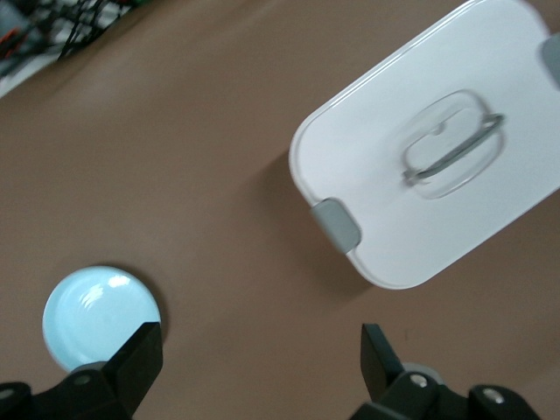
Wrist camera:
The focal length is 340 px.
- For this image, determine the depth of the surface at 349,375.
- 56.6 cm
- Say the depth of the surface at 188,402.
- 56.4 cm
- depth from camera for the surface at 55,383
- 55.6 cm
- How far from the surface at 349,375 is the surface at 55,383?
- 48.8 cm
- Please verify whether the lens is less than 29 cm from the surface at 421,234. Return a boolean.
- False
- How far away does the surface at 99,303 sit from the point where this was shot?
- 54.3 cm
